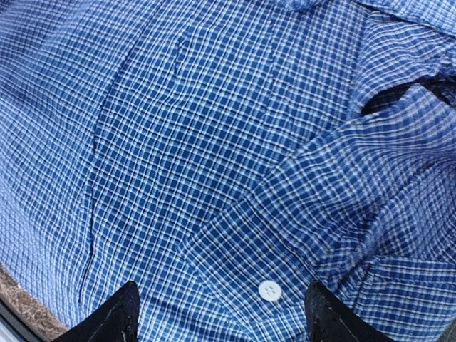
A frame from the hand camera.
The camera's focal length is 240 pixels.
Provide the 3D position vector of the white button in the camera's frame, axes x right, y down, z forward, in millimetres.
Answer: (28, 70, 131)
